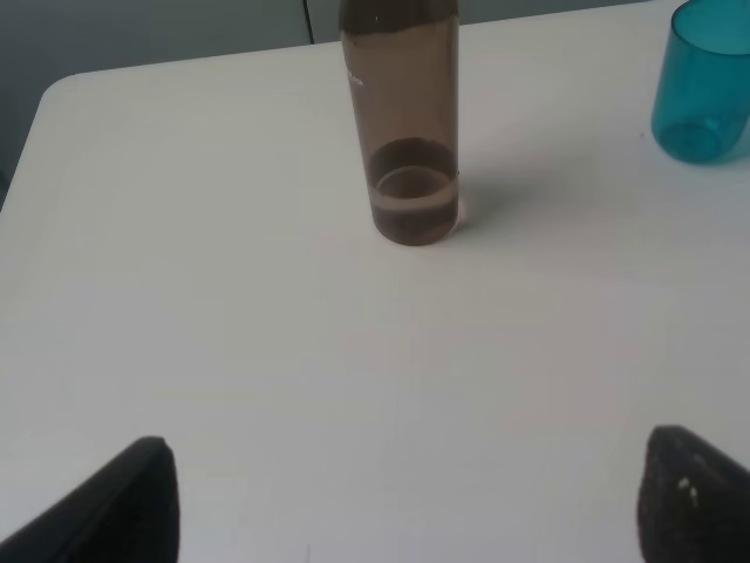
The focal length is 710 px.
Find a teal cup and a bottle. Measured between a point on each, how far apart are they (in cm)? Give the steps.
Teal cup: at (707, 79), depth ≈ 44.8 cm
Bottle: at (404, 130), depth ≈ 40.8 cm
Gap across the image ≈ 19.4 cm
Depth gap = 44.8 - 40.8 = 4.0 cm
Distance = √(gap across the image² + depth gap²) = √(19.4² + 4.0²) = 19.8 cm
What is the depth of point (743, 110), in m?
0.46
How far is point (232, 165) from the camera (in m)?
0.55
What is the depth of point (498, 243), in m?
0.47
